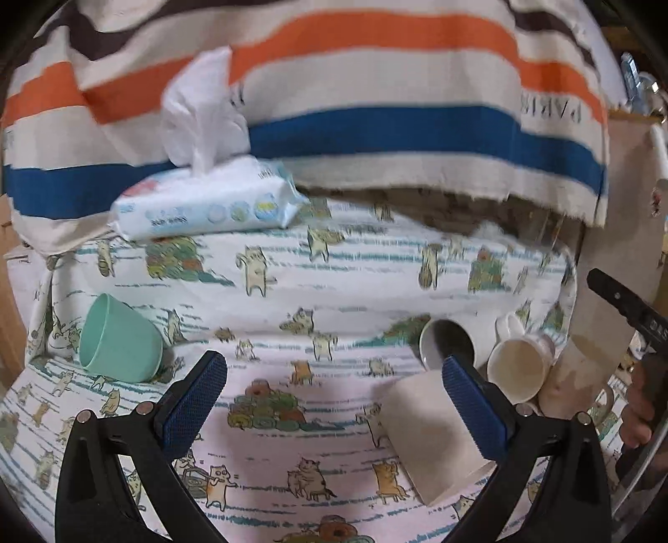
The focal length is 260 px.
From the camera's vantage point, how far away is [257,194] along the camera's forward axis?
226mm

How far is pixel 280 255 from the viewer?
254 millimetres

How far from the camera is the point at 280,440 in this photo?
0.632ft

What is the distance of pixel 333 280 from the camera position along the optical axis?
0.268 m

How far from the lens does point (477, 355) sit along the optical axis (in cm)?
23.3

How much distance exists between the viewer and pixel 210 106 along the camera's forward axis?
188 millimetres

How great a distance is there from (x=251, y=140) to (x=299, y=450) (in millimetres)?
342

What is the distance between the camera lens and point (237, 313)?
0.263 m

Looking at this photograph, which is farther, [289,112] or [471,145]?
[289,112]

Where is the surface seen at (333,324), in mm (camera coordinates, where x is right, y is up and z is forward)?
(1, -52, 290)

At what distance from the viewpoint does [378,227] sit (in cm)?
30.5

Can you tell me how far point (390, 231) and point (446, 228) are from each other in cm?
11.6

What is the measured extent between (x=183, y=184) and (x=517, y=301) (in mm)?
505

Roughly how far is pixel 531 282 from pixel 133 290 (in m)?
0.592

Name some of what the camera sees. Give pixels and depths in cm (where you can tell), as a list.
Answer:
- baby wipes pack (209, 205): 21.6 cm
- paper cup (434, 430)
- cat-print tablecloth (334, 272): 26.7 cm
- mint green cup (119, 341): 18.8 cm

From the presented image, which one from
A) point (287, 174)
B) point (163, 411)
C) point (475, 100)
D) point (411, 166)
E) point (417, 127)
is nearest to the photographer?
point (163, 411)

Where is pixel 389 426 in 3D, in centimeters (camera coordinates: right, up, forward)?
(5.1, -13.3, 20.0)

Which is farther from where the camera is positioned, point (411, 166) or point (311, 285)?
point (411, 166)
